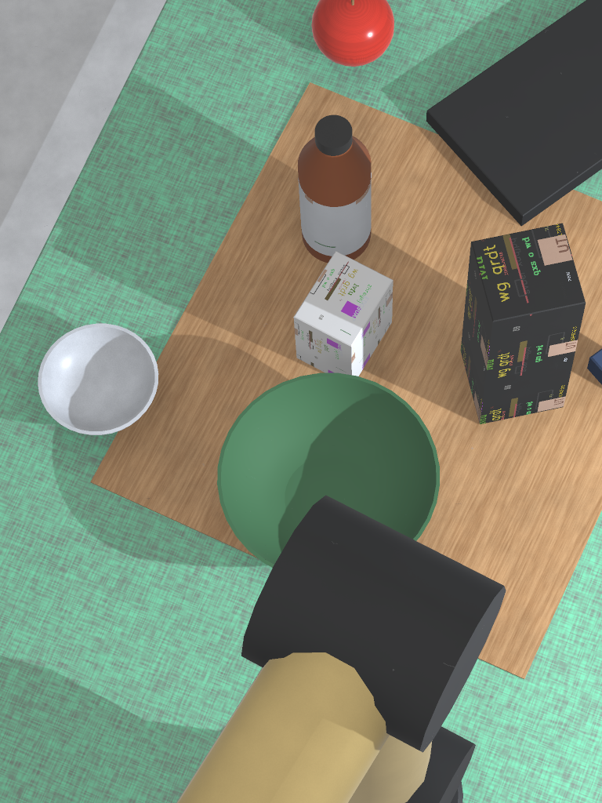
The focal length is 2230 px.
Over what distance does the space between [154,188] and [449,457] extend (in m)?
0.36

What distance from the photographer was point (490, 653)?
179.1cm

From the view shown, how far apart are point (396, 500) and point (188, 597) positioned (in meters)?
0.19

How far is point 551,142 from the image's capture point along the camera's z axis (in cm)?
194.2

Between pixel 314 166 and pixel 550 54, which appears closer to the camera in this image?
pixel 314 166

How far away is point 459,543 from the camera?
5.994ft

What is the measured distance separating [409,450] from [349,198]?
21.1 centimetres

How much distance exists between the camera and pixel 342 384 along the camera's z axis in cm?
183.1

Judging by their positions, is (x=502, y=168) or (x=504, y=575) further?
(x=502, y=168)

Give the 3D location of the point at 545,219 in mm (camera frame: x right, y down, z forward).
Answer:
(212, -157, 1936)

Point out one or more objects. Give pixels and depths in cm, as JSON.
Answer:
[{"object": "box", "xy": [520, 322], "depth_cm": 168.6}]

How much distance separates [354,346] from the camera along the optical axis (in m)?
1.81

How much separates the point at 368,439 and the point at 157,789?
1.096 ft

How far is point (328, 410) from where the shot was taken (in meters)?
1.85

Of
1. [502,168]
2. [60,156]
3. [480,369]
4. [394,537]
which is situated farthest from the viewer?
[60,156]

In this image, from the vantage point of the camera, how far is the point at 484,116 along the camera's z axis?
1.95 m

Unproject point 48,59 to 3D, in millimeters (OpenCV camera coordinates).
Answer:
(-341, -463, 3027)

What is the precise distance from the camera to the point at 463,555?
1.82 meters
